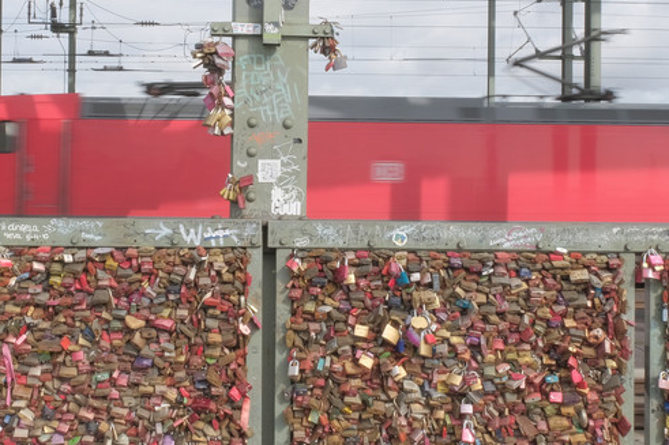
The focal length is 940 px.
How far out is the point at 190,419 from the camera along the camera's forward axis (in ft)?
11.6

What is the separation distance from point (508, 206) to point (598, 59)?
7.59 metres

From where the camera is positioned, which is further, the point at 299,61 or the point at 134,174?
the point at 134,174

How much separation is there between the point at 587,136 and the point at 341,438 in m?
13.2

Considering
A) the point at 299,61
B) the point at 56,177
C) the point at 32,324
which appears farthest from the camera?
the point at 56,177

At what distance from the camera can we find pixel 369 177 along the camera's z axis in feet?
51.3

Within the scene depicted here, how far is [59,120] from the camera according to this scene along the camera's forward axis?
50.0 feet

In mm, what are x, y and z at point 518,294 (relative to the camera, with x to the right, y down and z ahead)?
(692, 271, 3605)

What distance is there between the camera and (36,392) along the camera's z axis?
352 cm

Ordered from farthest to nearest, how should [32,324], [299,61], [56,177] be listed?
[56,177] → [299,61] → [32,324]

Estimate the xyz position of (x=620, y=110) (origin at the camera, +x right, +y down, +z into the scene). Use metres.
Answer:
(4.78, -1.88, 15.92)

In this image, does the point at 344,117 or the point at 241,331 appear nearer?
the point at 241,331

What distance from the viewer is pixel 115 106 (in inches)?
603

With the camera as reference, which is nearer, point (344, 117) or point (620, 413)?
point (620, 413)

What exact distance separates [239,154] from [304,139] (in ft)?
1.03

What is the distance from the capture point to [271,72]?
4359 millimetres

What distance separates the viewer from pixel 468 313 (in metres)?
3.60

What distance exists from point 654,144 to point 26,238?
1402 cm

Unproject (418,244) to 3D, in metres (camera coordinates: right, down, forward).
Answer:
(0.32, 0.08, 3.59)

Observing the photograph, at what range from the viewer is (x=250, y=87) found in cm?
434

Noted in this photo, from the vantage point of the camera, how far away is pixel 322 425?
3.56 metres

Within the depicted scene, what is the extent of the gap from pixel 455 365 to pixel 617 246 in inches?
30.0

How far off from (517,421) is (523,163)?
12.6 m
